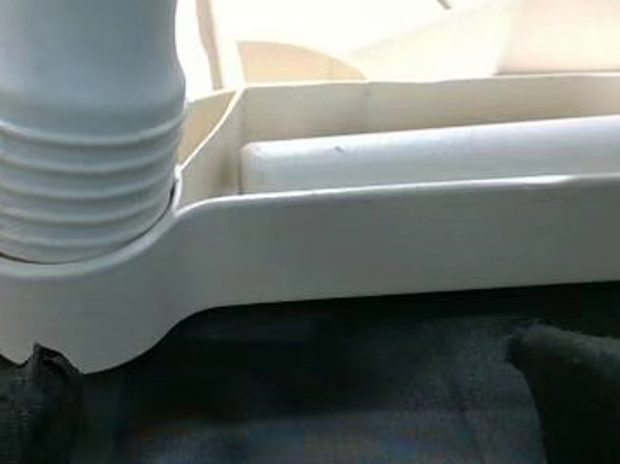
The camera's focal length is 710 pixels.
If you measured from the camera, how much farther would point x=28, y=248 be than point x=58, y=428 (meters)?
0.07 metres
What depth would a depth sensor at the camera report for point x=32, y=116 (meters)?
0.14 metres
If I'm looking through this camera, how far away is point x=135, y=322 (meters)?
0.18 metres
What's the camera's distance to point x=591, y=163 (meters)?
0.20 metres
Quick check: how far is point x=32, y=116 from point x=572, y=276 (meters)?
0.15 metres
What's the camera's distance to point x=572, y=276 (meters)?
0.21 metres
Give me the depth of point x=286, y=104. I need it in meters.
0.21 metres
